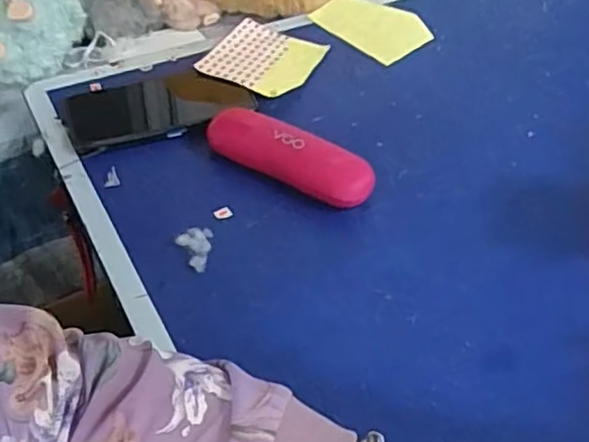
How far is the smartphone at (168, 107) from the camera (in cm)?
59.5
